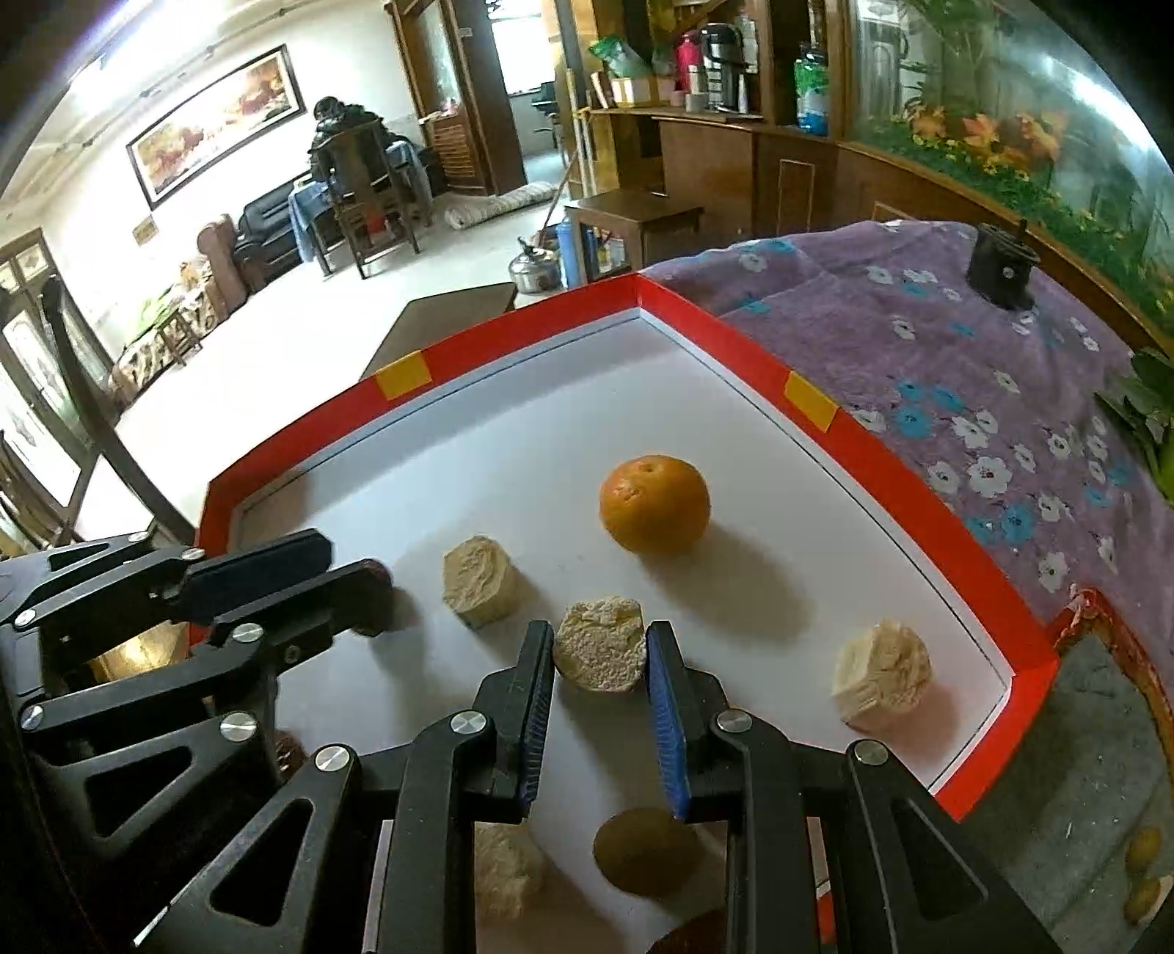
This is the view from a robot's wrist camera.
> For my lab report, what is the width of the orange at (654, 501) in mm? Answer in JSON.
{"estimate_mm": 33}
> Tell me the distance from the viewpoint to the pale fruit chunk at (882, 671). Report lengths in mm. Answer in JSON.
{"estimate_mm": 99}
> What depth would a depth sensor at the camera report for the orange at (654, 501) in mm? Answer in JSON.
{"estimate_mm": 128}
